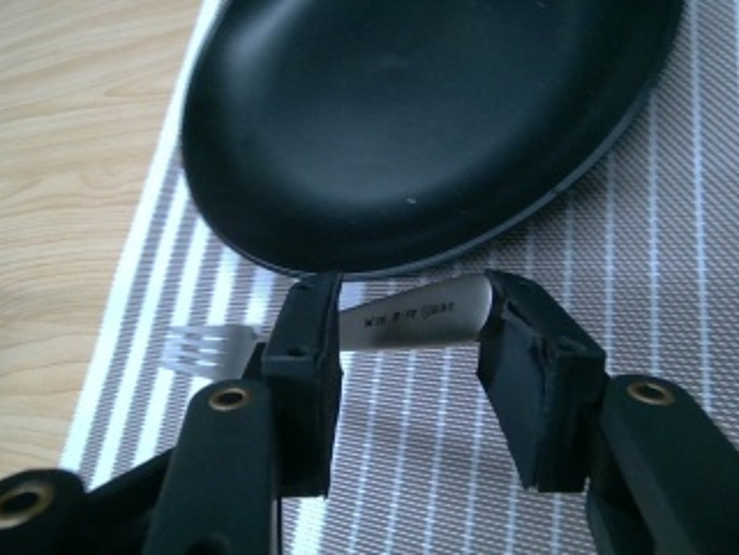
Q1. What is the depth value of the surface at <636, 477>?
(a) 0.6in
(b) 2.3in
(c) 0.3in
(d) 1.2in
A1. (b)

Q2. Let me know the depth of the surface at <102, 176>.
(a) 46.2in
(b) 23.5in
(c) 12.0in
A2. (c)

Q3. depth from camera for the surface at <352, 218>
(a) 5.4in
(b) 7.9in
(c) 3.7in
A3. (b)

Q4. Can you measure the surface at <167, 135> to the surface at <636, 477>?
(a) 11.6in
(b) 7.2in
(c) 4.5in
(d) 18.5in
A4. (a)

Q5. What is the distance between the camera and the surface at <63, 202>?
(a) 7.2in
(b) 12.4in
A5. (b)

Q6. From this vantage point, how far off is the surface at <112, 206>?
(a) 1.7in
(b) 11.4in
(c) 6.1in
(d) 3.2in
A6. (b)

